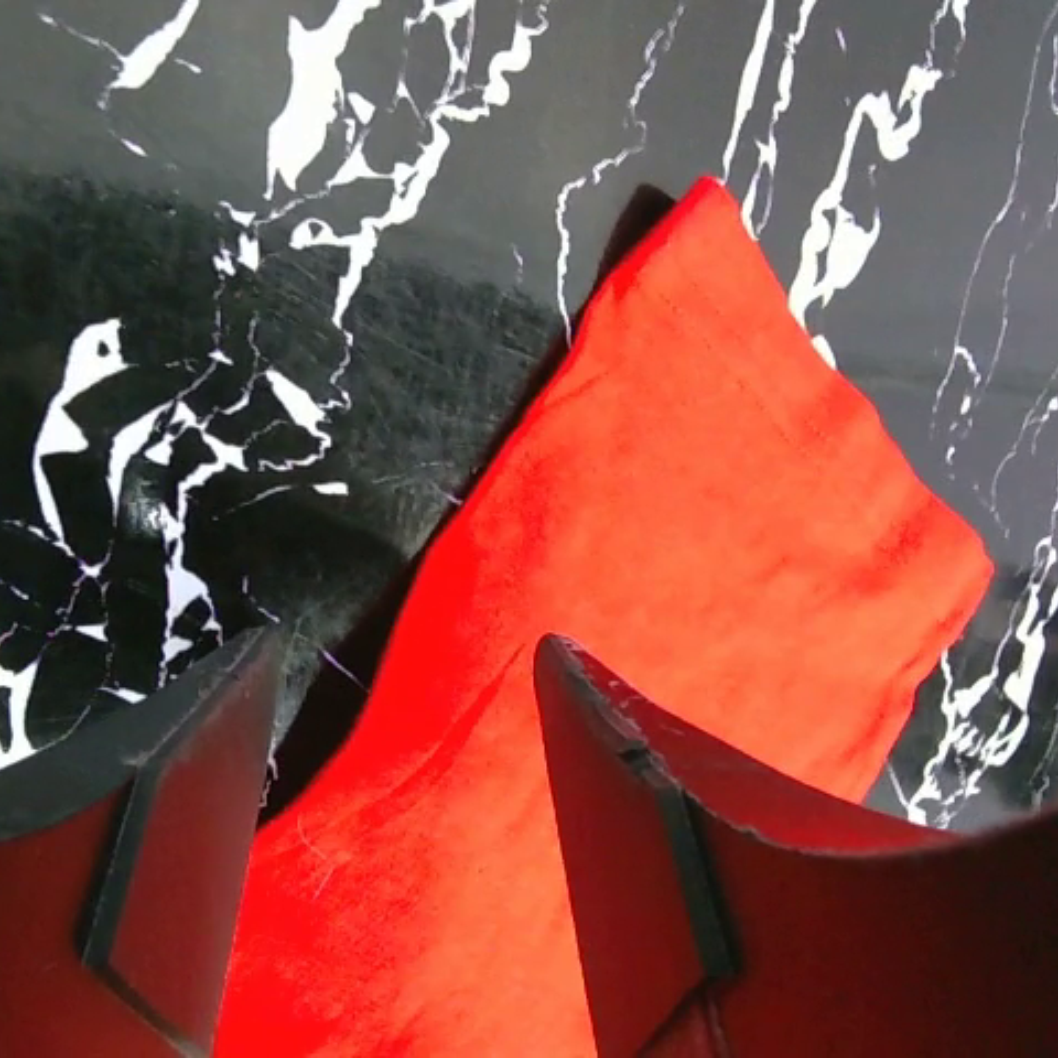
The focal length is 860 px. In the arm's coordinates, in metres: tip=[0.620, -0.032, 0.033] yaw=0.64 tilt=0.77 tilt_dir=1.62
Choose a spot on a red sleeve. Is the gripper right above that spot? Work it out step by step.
Red sleeve: pixel (695, 508)
Where the gripper would land: (365, 624)
Offset right in the picture ≈ 0.079 m
Offset up in the picture ≈ 0.016 m
Picture right, in the arm's axes = (cos(yaw), sin(yaw)) = (cos(0.64), sin(0.64)) = (0.802, 0.597)
Picture up, in the arm's axes = (-sin(yaw), cos(yaw)) = (-0.597, 0.802)
Move = offset right × picture right + offset up × picture up = 0.079 × (0.802, 0.597) + 0.016 × (-0.597, 0.802) = (0.054, 0.060) m
Goal = tip + move = (0.620, -0.032) + (0.054, 0.060) = (0.674, 0.028) m
Length of the move = √(0.054² + 0.060²) = 0.081 m
Lined up (within 0.02 m)? 0.081 ≥ 0.02, so no
